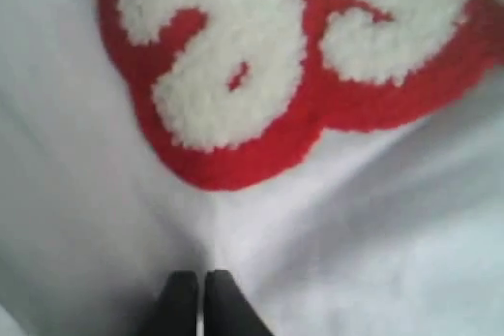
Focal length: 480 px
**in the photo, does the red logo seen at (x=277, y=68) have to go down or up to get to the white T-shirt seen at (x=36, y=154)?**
down

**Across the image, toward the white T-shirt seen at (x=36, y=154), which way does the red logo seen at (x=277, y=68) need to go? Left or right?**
left

